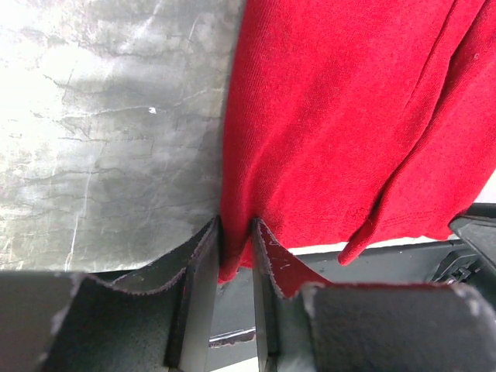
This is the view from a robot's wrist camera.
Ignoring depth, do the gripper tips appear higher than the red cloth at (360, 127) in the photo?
No.
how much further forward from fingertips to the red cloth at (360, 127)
Still 3.7 cm.
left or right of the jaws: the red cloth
Right, that's it.
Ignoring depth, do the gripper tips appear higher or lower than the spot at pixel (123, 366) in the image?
The gripper tips are higher in the image.
